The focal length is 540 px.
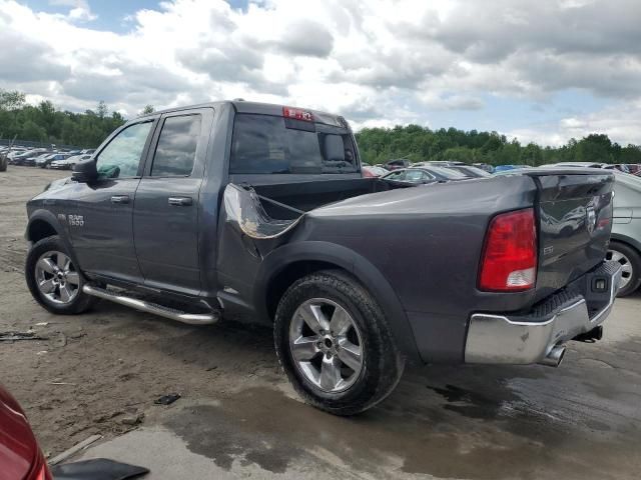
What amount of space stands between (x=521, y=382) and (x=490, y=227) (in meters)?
1.81

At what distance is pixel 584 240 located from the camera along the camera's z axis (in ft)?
10.7

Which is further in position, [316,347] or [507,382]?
[507,382]

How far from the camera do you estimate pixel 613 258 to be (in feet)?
20.9

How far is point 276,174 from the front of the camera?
4.21 metres

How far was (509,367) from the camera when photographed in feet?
13.7

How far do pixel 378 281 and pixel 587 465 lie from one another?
1.43 m

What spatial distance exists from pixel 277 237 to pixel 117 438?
144cm

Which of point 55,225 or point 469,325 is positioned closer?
point 469,325

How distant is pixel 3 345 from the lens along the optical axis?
4.41 meters

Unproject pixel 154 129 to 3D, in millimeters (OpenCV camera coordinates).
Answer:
(-1349, -901, 4395)

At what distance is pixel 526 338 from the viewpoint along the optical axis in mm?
2562

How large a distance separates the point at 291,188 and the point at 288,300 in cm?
109

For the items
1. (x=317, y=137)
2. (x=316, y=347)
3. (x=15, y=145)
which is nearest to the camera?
(x=316, y=347)

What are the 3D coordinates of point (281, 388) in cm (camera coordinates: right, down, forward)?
(-26, 101, 365)

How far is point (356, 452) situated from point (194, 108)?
2752 mm

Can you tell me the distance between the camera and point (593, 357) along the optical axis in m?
4.41

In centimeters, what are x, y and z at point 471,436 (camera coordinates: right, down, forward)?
(86, 112, 307)

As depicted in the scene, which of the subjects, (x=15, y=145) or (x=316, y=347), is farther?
(x=15, y=145)

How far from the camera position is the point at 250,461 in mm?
2777

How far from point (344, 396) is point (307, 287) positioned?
0.66 metres

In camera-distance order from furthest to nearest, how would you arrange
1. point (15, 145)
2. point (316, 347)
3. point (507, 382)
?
point (15, 145) > point (507, 382) > point (316, 347)

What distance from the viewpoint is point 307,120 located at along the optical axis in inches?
180
